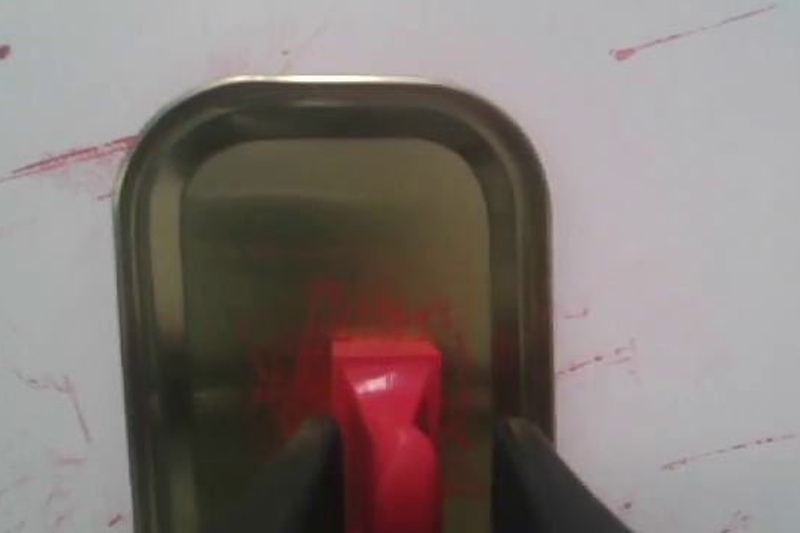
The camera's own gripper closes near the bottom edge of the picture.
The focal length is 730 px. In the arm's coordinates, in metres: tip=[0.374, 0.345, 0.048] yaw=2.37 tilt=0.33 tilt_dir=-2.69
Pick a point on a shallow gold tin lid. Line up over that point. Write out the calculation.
Shallow gold tin lid: pixel (516, 209)
Going straight down, the gripper lands at: (412, 505)
Gap right in the picture ≈ 0.027 m
Gap up in the picture ≈ 0.053 m
Picture right, in the arm's axes = (cos(yaw), sin(yaw)) = (cos(2.37), sin(2.37)) = (-0.717, 0.697)
Picture up, in the arm's axes = (-sin(yaw), cos(yaw)) = (-0.697, -0.717)
Move = gap right × picture right + gap up × picture up = 0.027 × (-0.717, 0.697) + 0.053 × (-0.697, -0.717) = (-0.056, -0.019) m
Goal = tip + move = (0.374, 0.345) + (-0.056, -0.019) = (0.318, 0.326) m
Length of the move = √((-0.056)² + (-0.019)²) = 0.059 m
Lined up before moving (within 0.02 m)? 0.059 ≥ 0.02, so no
